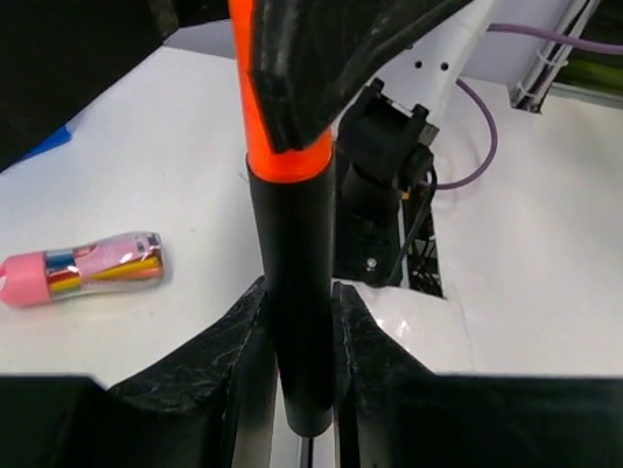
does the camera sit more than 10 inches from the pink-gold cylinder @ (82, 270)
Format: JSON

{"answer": true}

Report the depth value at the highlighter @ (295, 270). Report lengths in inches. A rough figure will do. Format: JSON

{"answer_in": 4}

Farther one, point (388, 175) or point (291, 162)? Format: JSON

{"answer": "point (388, 175)"}

